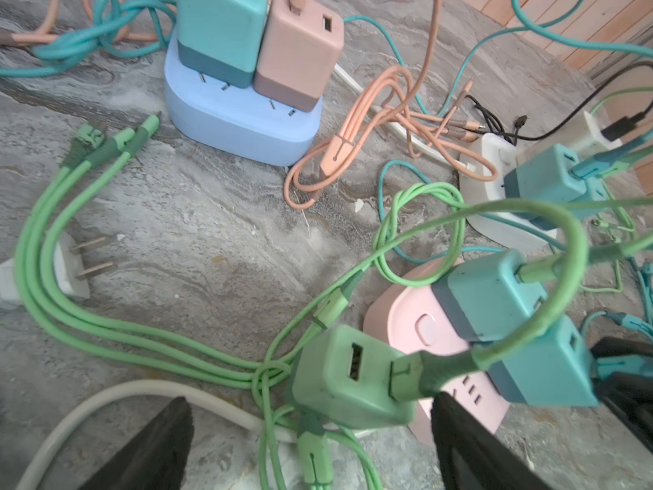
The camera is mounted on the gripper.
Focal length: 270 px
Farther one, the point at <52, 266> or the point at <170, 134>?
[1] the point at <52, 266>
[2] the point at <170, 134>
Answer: 2
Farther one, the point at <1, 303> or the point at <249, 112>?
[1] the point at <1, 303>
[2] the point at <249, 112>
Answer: 2
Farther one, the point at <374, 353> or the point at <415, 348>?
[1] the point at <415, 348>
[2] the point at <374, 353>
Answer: 1
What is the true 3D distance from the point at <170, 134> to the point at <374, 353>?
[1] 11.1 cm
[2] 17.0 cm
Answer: 2
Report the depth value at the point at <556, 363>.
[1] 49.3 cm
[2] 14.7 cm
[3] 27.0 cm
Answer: 2
